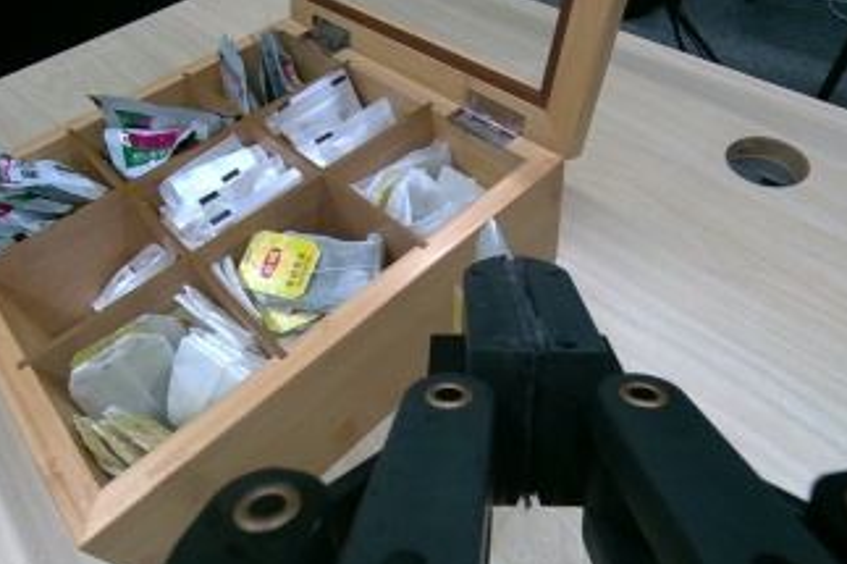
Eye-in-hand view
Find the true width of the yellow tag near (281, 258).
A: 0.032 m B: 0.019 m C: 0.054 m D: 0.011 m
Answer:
A: 0.032 m
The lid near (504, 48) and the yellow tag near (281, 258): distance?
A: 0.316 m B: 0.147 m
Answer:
B: 0.147 m
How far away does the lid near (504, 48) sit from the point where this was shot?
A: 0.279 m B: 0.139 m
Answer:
A: 0.279 m
